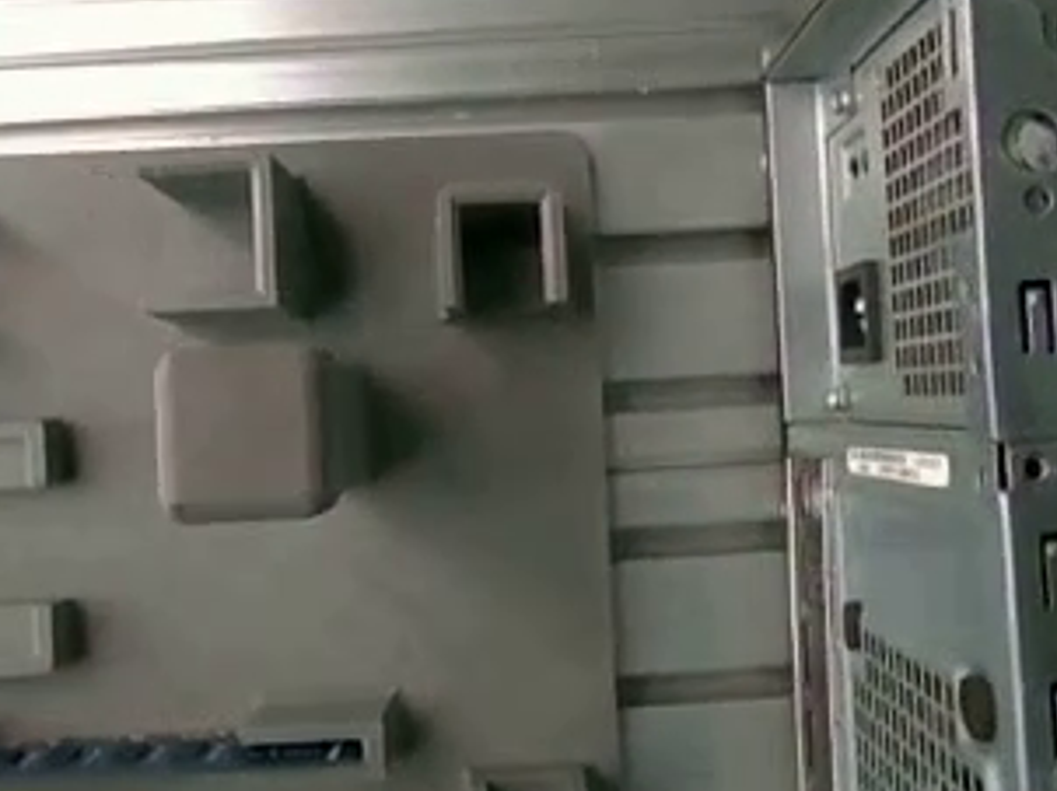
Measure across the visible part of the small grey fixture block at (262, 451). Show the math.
True span: about 2.9 cm
Endpoints: (262, 344), (262, 519)
Span in the image = 519 - 344 = 175 px
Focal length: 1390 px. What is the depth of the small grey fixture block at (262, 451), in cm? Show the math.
Distance = focal length * true span / span in the image = 1390 * 2.9 / 175 = 23.0 cm
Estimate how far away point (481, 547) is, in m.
0.369
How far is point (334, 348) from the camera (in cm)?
36.9
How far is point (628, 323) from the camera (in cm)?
37.7
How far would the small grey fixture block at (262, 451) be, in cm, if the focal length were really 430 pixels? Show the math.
Distance = focal length * true span / span in the image = 430 * 2.9 / 175 = 7.1 cm
